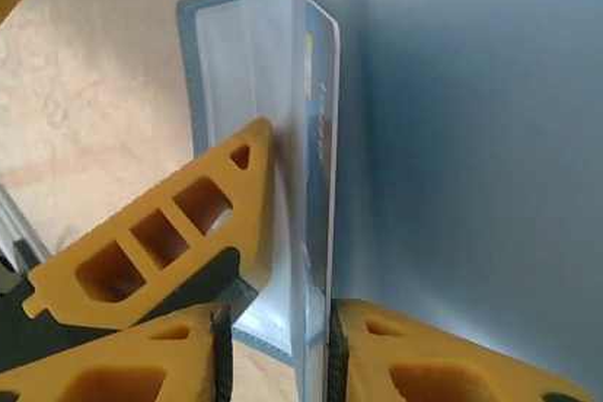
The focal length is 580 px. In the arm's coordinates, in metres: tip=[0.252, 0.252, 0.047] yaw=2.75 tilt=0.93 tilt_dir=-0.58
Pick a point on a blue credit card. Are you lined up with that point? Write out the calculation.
Blue credit card: pixel (316, 297)
Where the gripper would land, going straight down: (419, 258)
Error right in the image: about 0.005 m (as if seen from straight overhead; perspective puts the point's pixel left of the landing spot)
Error up in the image: about 0.008 m (as if seen from straight overhead; perspective puts the point's pixel below the landing spot)
Image right, in the arm's axes = (cos(yaw), sin(yaw)) = (cos(2.75), sin(2.75)) = (-0.924, 0.382)
Image up, in the arm's axes = (-sin(yaw), cos(yaw)) = (-0.382, -0.924)
Move = error right * image right + error up * image up = 0.005 * (-0.924, 0.382) + 0.008 * (-0.382, -0.924) = (-0.008, -0.005) m
Goal = tip + move = (0.252, 0.252) + (-0.008, -0.005) = (0.244, 0.247) m
Distance to move = sqrt((-0.008)^2 + (-0.005)^2) = 0.009 m
Lined up (within 0.02 m)? 0.009 < 0.02, so yes
